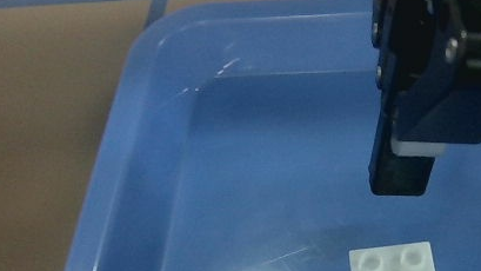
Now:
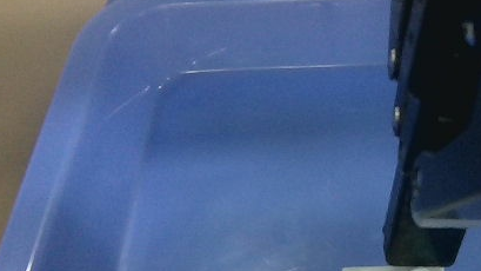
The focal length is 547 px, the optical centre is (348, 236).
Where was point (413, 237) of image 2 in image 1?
moved
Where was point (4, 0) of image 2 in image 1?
[57, 11]
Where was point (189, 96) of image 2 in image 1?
[222, 98]
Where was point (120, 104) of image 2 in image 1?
[165, 105]
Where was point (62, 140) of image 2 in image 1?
[121, 136]
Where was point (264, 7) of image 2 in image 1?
[287, 24]
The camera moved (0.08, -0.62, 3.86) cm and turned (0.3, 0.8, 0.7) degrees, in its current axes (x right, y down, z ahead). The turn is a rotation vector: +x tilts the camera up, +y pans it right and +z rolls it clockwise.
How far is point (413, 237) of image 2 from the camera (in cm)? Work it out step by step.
Same point in image 1: it moved, so can't triangulate
Depth by eye ≈ 15.3 cm
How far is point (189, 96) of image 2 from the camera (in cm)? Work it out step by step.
Same point in image 1: (222, 98)
Lens distortion: small
With the camera's turn undone = (222, 98) rotated by (-0.3, -0.8, -0.7) degrees = (212, 102)
Disparity in x = 212 - 189 = 23 px
Pixels from centre = 212 - 348 = -136 px
Depth = (focal length × move right - pixels from centre × move ahead) / disparity = (547 × 0.08 - (-136) × 3.86) / 23 = (43.76 - (-524.96)) / 23 = 568.72 / 23 = 24.7 cm
